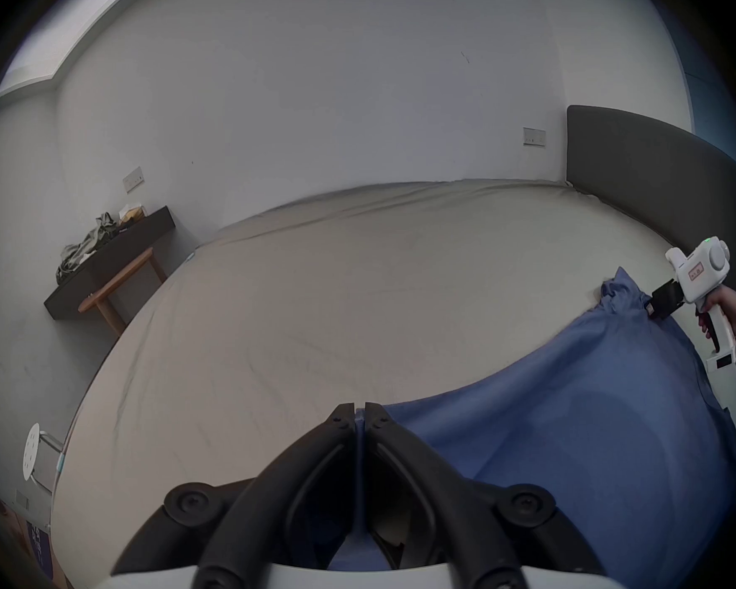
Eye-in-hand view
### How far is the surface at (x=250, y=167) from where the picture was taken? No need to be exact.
92 centimetres.

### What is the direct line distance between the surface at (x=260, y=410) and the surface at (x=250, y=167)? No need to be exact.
Just about 108 centimetres.

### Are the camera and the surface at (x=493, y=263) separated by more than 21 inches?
no

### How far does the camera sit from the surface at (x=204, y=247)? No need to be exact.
That's 85 centimetres.

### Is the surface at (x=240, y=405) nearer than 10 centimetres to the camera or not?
no

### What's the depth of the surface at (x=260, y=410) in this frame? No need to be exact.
Close to 24 centimetres.

